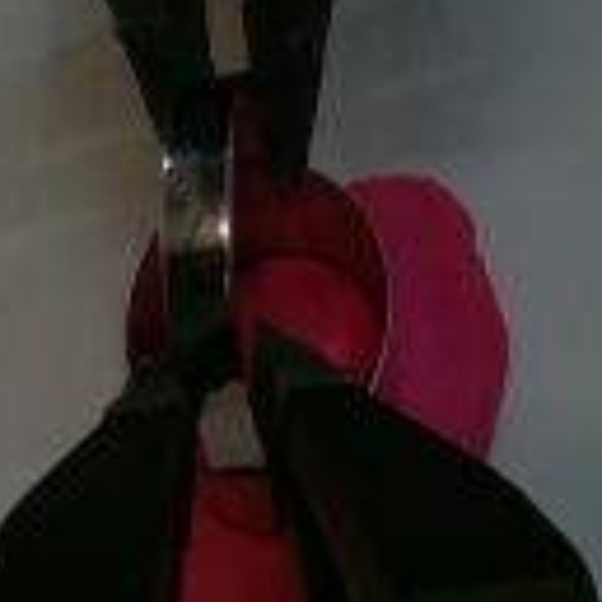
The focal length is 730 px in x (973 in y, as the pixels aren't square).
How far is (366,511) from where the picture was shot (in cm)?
9.0

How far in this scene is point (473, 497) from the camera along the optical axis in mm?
90

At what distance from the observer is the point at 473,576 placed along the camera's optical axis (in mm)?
77

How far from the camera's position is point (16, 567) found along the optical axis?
0.075 m

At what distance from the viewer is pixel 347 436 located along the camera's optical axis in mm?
107

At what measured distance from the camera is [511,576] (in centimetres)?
7.7

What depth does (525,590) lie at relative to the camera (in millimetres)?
76

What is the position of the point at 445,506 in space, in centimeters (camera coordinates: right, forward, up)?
(1.7, 8.9, -1.8)

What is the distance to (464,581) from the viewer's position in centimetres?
7.7

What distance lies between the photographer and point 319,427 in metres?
0.111
